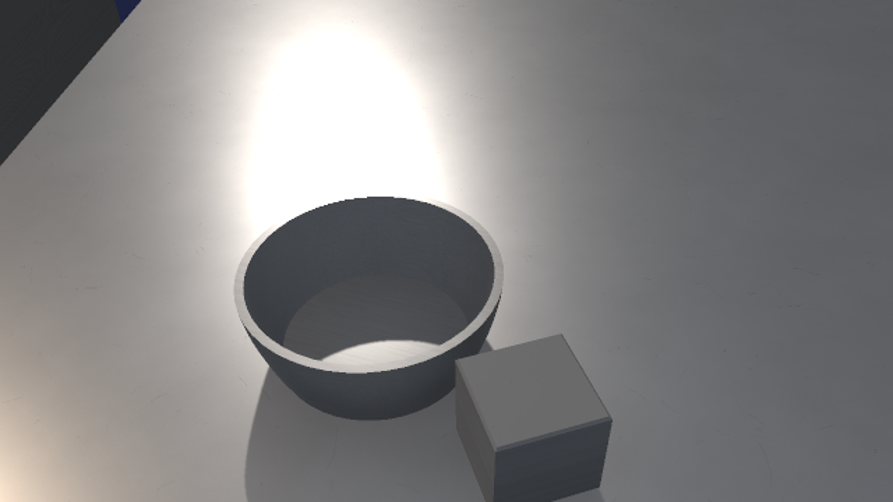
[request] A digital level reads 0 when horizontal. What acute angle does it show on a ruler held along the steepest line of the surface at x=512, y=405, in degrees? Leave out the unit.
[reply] 0
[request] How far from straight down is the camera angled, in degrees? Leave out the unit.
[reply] 50
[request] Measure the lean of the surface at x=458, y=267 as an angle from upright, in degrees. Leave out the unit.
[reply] 17
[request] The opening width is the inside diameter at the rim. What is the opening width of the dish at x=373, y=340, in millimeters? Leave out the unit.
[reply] 104
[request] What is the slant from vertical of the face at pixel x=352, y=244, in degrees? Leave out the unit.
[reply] 16
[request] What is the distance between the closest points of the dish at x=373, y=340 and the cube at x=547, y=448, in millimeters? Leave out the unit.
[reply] 5
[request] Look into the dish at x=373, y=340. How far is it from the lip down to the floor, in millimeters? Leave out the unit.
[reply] 40
